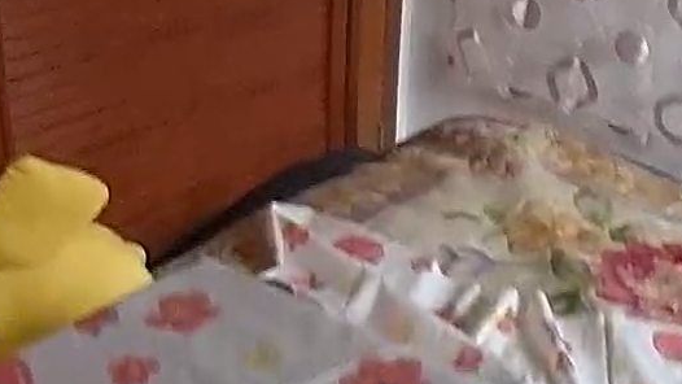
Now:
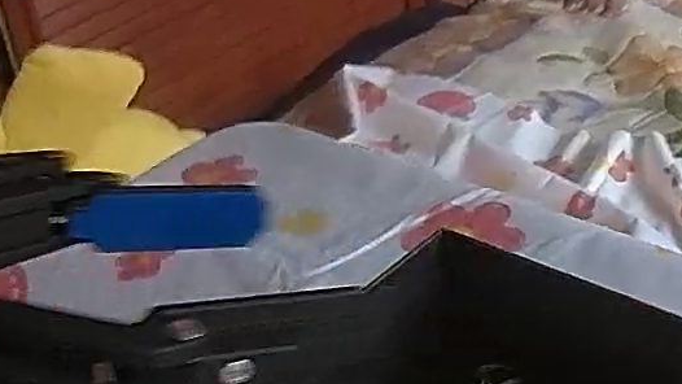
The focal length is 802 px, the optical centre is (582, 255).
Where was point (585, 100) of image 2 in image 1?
[481, 256]
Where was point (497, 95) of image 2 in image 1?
[403, 244]
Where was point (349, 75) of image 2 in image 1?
[275, 213]
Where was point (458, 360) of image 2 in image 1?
out of view
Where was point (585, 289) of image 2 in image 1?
out of view
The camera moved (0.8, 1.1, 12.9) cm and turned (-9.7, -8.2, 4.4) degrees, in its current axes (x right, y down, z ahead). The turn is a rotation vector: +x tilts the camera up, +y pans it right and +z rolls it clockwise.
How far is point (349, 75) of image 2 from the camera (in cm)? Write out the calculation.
Match in image 1: (275, 213)
Lens distortion: too large to triangulate
Estimated depth ≈ 92.2 cm
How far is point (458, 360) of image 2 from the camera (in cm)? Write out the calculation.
Match in image 1: out of view, so can't triangulate
Estimated depth ≈ 28.8 cm
